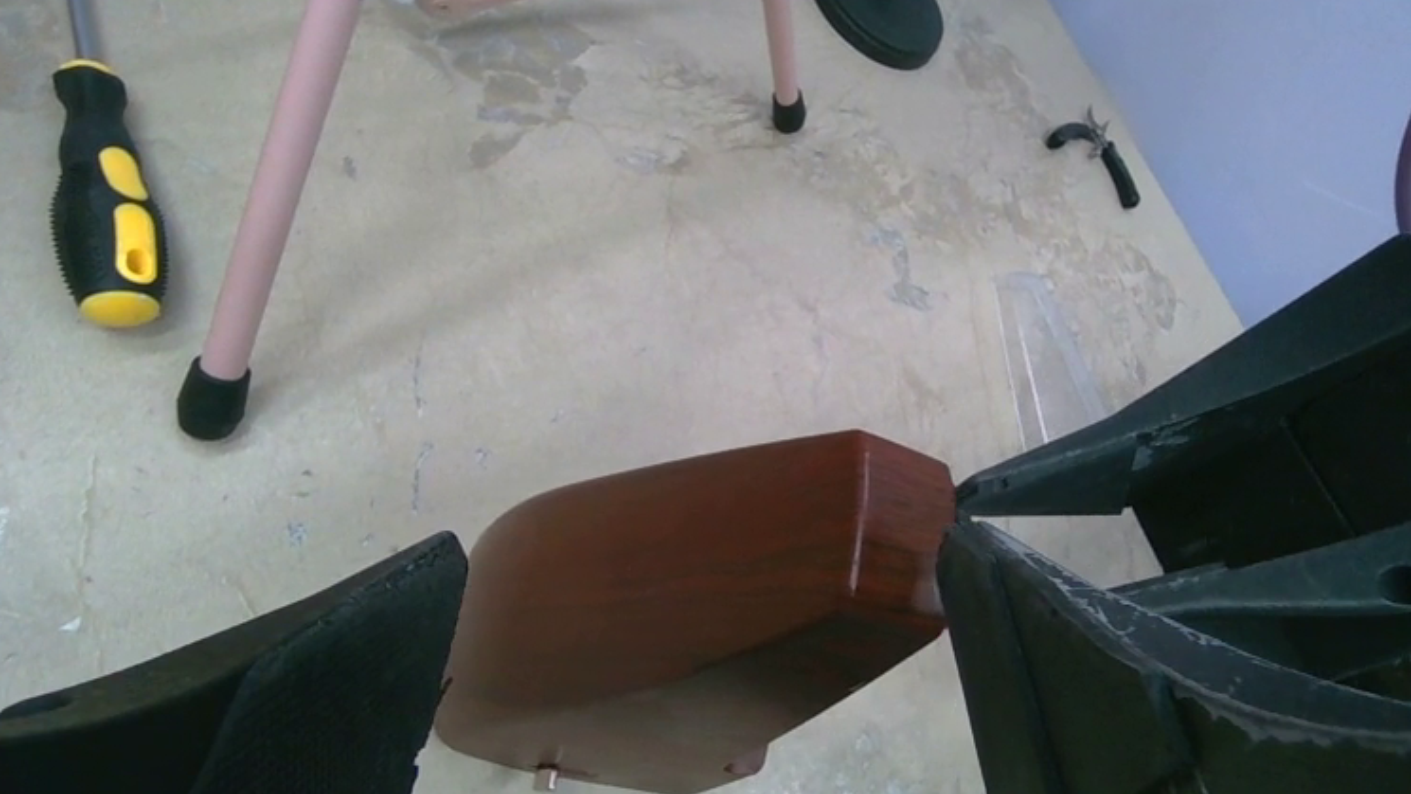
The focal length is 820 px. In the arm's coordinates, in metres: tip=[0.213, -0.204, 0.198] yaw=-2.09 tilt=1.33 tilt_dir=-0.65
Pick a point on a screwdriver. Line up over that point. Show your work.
Screwdriver: at (105, 211)
Spot straight below the gripper: (613, 602)
Offset right in the image ~ -0.151 m
Offset up in the image ~ 0.131 m
Image right, in the arm's axes = (cos(yaw), sin(yaw)) = (cos(-2.09), sin(-2.09)) = (-0.496, -0.868)
Image up, in the arm's axes = (-sin(yaw), cos(yaw)) = (0.868, -0.496)
Move = offset right * image right + offset up * image up = -0.151 * (-0.496, -0.868) + 0.131 * (0.868, -0.496) = (0.189, 0.066) m
Target = tip + move = (0.213, -0.204) + (0.189, 0.066) = (0.402, -0.138) m
Length of the move = sqrt(0.189**2 + 0.066**2) = 0.200 m
Already lined up (within 0.02 m)? 0.200 >= 0.02, so no
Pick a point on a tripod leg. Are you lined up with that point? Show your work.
Tripod leg: at (211, 400)
Spot straight below the gripper: (613, 602)
Offset right in the image ~ -0.107 m
Offset up in the image ~ 0.077 m
Image right, in the arm's axes = (cos(yaw), sin(yaw)) = (cos(-2.09), sin(-2.09)) = (-0.496, -0.868)
Image up, in the arm's axes = (-sin(yaw), cos(yaw)) = (0.868, -0.496)
Move = offset right * image right + offset up * image up = -0.107 * (-0.496, -0.868) + 0.077 * (0.868, -0.496) = (0.120, 0.055) m
Target = tip + move = (0.213, -0.204) + (0.120, 0.055) = (0.333, -0.149) m
Length of the move = sqrt(0.120**2 + 0.055**2) = 0.132 m
Lined up (within 0.02 m)? 0.132 >= 0.02, so no
